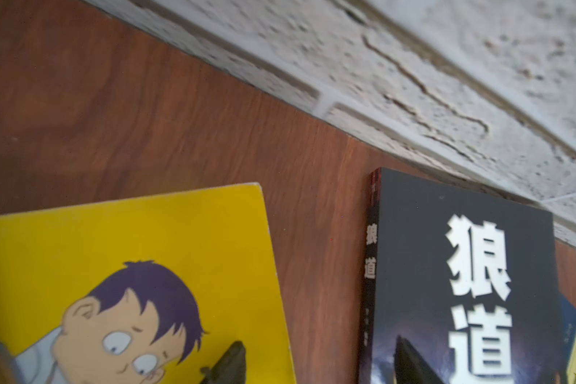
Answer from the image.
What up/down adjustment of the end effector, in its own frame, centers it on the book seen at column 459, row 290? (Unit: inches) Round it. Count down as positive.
+1
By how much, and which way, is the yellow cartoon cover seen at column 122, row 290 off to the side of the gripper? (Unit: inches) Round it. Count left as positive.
+3
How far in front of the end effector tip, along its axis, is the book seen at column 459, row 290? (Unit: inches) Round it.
2
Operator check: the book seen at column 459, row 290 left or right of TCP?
right
